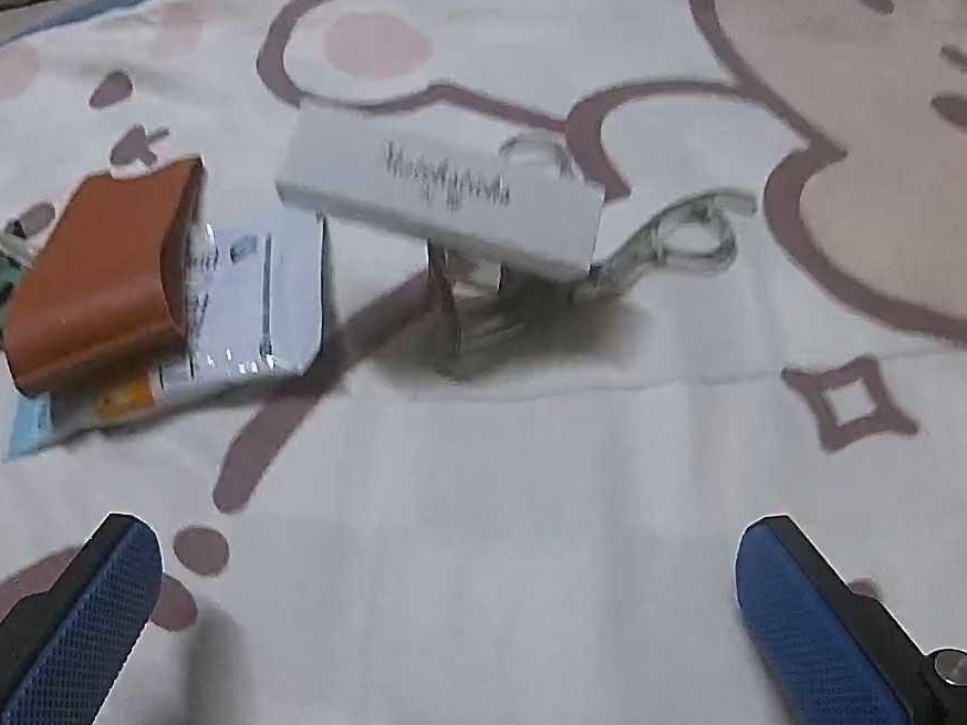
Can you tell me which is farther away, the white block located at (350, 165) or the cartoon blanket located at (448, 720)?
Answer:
The white block.
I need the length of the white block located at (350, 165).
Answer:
6.3 centimeters.
